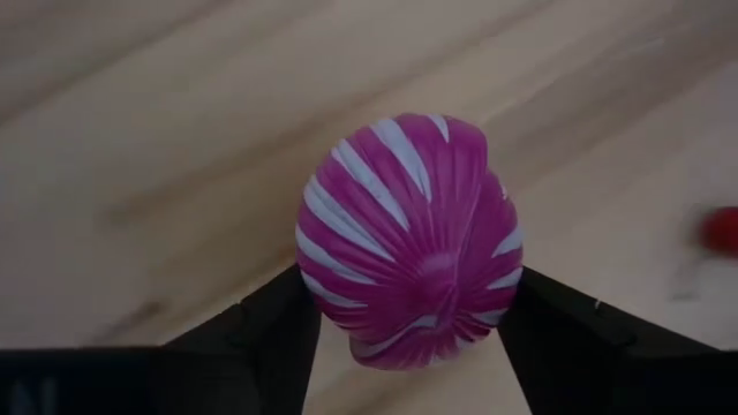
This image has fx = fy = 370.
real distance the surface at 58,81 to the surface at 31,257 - 1.9 in
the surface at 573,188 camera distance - 5.2 in
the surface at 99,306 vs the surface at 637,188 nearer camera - the surface at 99,306
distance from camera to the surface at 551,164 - 5.1 in
